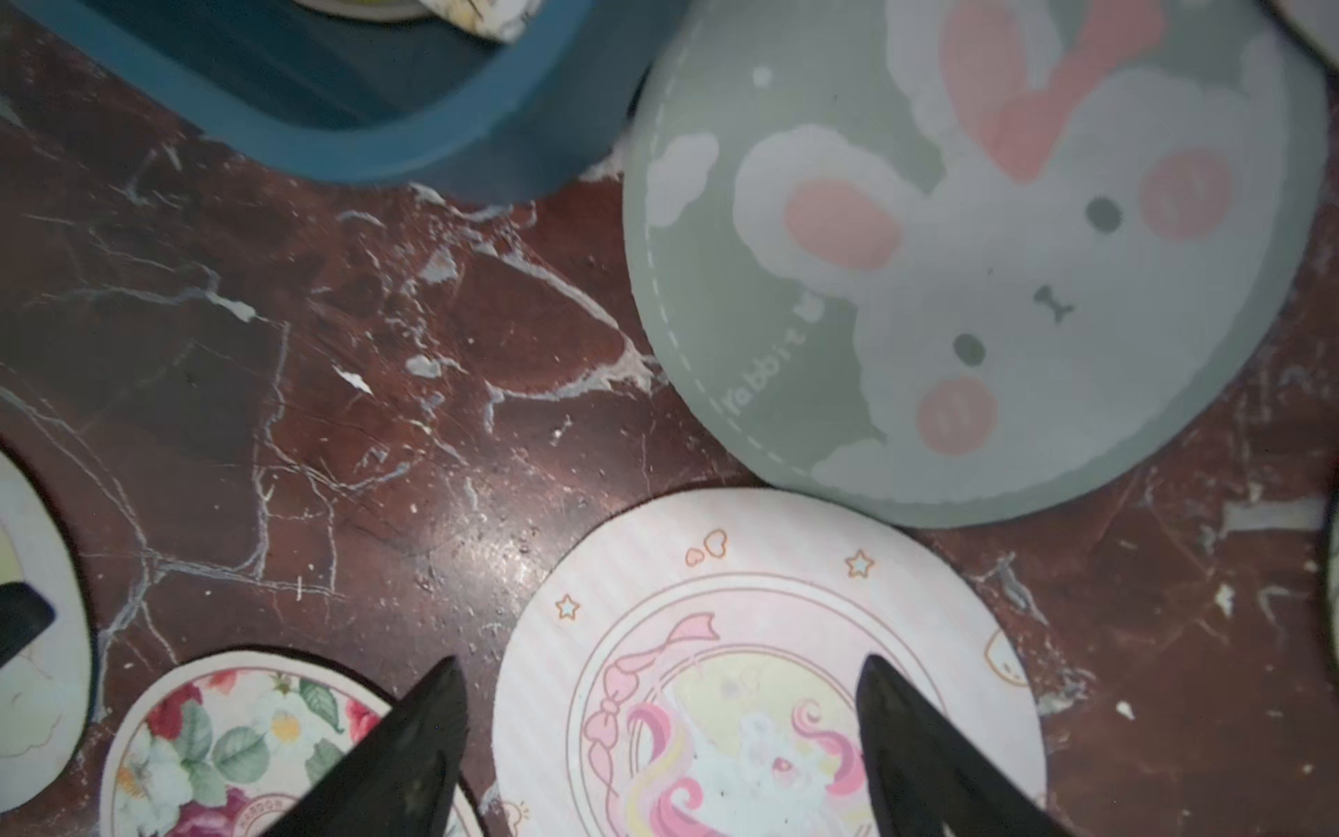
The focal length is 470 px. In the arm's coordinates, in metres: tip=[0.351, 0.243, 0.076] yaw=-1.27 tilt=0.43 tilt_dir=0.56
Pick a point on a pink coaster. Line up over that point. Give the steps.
Pink coaster: at (759, 579)
Spot straight below the gripper: (681, 568)
Error right in the image ≈ 0.025 m
Error up in the image ≈ -0.003 m
Image right, in the arm's axes = (cos(yaw), sin(yaw)) = (cos(-1.27), sin(-1.27)) = (0.296, -0.955)
Image up, in the arm's axes = (-sin(yaw), cos(yaw)) = (0.955, 0.296)
Move = error right · image right + error up · image up = 0.025 · (0.296, -0.955) + (-0.003) · (0.955, 0.296) = (0.005, -0.025) m
New position = tip + move = (0.351, 0.243) + (0.005, -0.025) = (0.356, 0.218) m
Distance to move = √(0.005² + (-0.025)²) = 0.025 m
Lined up before moving (within 0.02 m)? 0.025 ≥ 0.02, so no
